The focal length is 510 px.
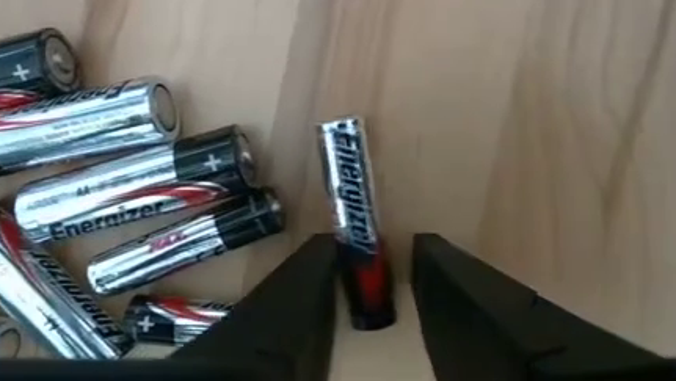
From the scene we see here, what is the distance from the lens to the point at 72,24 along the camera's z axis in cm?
10.6

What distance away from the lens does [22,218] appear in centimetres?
10.0

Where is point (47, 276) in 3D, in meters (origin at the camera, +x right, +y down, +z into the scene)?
(-0.061, 0.018, 0.105)

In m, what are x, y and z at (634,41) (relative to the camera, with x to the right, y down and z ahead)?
(0.056, -0.028, 0.095)

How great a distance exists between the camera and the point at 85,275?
0.112 metres

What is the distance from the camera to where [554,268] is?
10.2 cm

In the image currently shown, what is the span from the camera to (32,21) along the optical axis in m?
0.107

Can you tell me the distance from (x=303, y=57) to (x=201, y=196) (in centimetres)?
3.4

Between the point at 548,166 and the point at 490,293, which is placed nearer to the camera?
the point at 490,293

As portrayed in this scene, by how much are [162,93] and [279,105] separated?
0.023 metres

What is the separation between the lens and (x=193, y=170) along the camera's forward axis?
0.096 m

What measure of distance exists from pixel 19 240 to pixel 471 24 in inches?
4.05

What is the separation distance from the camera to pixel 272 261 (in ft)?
0.355

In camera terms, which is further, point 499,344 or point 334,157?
point 334,157

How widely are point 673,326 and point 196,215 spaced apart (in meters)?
0.096

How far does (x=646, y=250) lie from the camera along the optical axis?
3.92 inches

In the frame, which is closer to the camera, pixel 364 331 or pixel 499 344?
pixel 499 344

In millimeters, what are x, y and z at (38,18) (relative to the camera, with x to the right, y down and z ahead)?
(-65, -38, 107)

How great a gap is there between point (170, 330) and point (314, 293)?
4.5 centimetres

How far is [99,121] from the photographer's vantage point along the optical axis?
96 mm

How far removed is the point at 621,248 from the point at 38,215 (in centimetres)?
11.5
